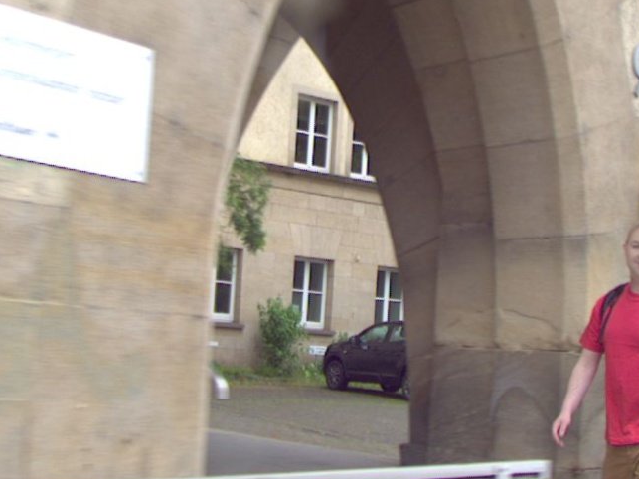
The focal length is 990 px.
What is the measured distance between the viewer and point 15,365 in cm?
309

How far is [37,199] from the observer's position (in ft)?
10.4

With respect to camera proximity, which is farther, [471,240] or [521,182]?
[471,240]

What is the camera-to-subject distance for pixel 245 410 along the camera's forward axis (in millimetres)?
13760

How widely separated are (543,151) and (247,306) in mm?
18327

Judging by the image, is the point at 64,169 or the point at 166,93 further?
the point at 166,93

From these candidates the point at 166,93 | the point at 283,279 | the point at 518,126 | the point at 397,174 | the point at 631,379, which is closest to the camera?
the point at 166,93

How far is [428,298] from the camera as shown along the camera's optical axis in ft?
21.2

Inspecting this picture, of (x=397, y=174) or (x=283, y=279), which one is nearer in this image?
(x=397, y=174)

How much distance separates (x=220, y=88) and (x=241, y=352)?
1990cm

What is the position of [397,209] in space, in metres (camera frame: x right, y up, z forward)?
(0.52, 0.19, 6.76)

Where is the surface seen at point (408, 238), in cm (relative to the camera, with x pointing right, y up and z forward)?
(59, 0, 667)

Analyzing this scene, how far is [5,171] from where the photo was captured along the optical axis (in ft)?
10.1

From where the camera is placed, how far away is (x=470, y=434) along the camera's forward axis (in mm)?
5902

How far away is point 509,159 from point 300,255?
1921 cm

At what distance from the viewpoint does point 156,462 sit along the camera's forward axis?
213 inches

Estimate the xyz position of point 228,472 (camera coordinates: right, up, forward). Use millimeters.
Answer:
(-489, -1199, 5165)

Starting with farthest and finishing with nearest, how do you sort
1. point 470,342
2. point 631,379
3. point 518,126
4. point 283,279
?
point 283,279 → point 470,342 → point 518,126 → point 631,379

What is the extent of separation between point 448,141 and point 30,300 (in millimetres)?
3582

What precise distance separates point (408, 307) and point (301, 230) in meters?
17.9

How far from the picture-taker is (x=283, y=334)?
2293cm

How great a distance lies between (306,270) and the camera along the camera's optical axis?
2480 centimetres

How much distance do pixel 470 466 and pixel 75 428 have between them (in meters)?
3.24
